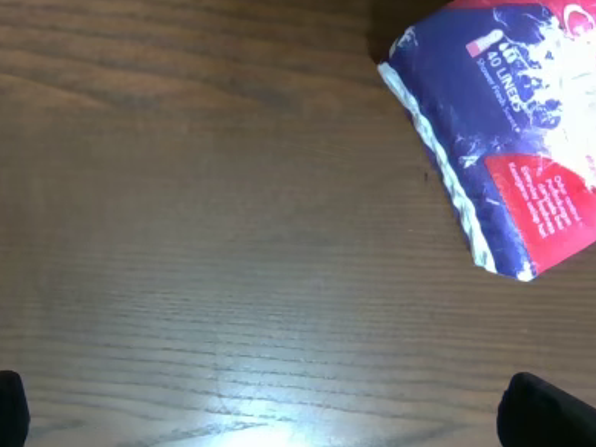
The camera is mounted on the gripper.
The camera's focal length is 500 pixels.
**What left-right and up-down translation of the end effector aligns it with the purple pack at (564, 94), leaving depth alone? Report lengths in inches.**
Right 5.3 in and up 1.1 in

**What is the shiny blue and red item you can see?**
A plastic pack of liners

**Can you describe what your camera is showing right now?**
A dark brown wooden surface with a blue-purple and red plastic pack of liners at the upper right, and black gripper tips showing at the bottom corners.

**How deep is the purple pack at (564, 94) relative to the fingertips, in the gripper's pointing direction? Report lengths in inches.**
6.0 in

